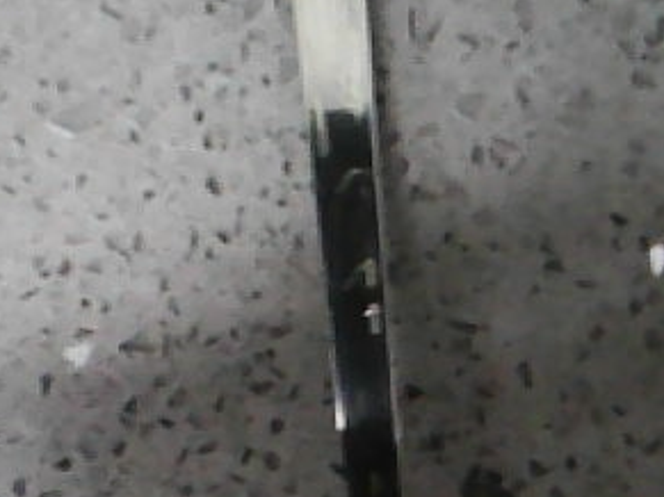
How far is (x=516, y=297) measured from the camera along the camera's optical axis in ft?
0.451

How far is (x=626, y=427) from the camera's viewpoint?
13.8 cm

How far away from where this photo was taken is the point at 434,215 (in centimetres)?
13.7

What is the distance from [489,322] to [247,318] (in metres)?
0.030

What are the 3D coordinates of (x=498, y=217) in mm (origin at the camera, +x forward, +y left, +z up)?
(137, -20, 4)

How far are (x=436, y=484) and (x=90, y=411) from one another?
0.144 feet

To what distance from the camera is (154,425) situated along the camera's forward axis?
0.139 m

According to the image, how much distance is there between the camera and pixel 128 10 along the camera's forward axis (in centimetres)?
13.5

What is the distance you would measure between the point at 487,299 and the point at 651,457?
0.028m

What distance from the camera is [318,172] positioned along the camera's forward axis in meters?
0.134

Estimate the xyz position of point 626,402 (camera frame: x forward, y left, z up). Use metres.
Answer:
(0.138, -0.036, -0.019)

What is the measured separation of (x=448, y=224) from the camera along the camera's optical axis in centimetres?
13.7

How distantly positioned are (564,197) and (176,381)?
0.172ft

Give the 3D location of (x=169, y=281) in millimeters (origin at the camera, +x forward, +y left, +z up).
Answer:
(138, 20, -4)

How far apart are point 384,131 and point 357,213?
1.1 cm

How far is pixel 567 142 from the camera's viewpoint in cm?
13.6

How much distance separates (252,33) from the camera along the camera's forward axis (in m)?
0.136
